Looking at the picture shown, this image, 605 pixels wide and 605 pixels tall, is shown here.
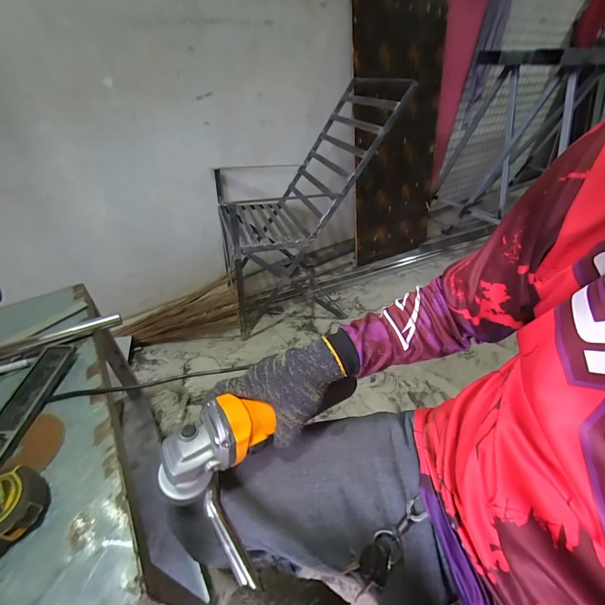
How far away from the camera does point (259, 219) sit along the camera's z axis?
4.251 ft

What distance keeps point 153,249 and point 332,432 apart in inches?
46.56

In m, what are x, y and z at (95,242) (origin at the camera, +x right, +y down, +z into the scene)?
(-0.801, -0.231, 1.164)

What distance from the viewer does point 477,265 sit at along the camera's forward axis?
32.9 centimetres

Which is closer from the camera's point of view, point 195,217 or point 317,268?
point 195,217

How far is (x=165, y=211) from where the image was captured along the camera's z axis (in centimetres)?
121.5

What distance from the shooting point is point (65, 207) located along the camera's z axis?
1.053m

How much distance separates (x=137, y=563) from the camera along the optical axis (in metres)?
0.302

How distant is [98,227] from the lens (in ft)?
3.752

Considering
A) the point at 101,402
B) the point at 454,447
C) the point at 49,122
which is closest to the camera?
the point at 454,447

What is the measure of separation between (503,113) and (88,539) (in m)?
2.912

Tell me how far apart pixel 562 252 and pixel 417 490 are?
11.06 inches

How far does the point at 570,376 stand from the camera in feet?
0.684

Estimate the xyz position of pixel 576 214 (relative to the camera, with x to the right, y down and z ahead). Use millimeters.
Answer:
(186, -60, 205)

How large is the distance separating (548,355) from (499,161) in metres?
1.765

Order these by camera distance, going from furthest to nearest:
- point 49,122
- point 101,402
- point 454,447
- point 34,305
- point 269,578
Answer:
point 49,122 > point 34,305 > point 101,402 > point 454,447 > point 269,578

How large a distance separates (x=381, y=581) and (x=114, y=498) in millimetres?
305

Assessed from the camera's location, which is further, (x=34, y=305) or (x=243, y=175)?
(x=243, y=175)

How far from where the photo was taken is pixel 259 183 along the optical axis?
4.522ft

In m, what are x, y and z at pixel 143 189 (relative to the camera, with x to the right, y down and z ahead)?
(-0.594, -0.424, 1.125)

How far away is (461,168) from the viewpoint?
222.9 cm

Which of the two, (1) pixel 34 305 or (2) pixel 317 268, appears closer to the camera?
(1) pixel 34 305

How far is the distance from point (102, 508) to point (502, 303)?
0.491 meters
